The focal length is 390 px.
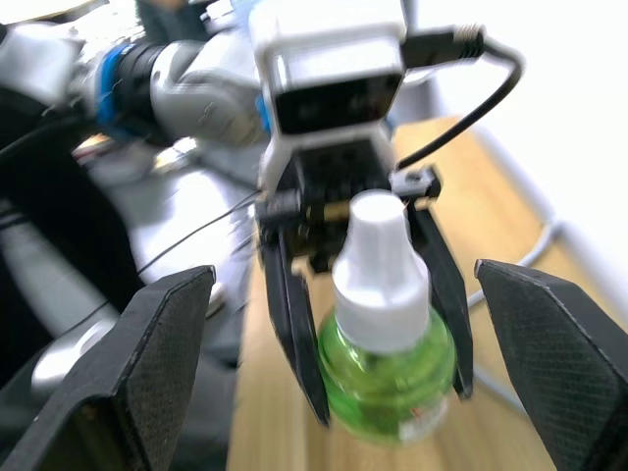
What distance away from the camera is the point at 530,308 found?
3.15 inches

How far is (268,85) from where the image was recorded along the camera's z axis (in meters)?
0.12

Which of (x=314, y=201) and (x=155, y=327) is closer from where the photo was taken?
(x=155, y=327)

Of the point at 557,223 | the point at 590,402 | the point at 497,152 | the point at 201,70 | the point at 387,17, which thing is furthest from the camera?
the point at 497,152

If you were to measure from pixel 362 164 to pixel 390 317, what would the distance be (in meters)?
0.07

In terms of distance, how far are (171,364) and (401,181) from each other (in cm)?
12.8

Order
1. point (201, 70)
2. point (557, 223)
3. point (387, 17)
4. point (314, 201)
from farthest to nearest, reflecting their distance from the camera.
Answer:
point (557, 223) → point (201, 70) → point (314, 201) → point (387, 17)

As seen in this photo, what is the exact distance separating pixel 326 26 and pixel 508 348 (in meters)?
0.10

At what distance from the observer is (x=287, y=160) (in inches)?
6.46

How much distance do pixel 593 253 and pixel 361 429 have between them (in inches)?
10.17

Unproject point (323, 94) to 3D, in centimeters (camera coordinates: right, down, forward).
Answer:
(0.3, -4.4, 12.0)

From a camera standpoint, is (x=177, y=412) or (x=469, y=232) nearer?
(x=177, y=412)

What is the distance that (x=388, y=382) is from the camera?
0.12 metres

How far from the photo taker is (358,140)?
0.527 ft

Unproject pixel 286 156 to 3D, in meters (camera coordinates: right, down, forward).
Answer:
(-0.011, -0.033, 0.163)

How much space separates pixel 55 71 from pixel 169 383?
0.29m

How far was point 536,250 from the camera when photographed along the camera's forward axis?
1.084 feet

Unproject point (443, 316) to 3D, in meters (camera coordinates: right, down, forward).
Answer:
(0.049, 0.031, 0.143)

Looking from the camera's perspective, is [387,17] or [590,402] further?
[387,17]

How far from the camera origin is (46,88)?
0.886 feet

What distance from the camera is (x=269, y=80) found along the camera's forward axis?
119mm

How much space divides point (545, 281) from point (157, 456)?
0.272 ft

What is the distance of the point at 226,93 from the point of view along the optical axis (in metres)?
0.24
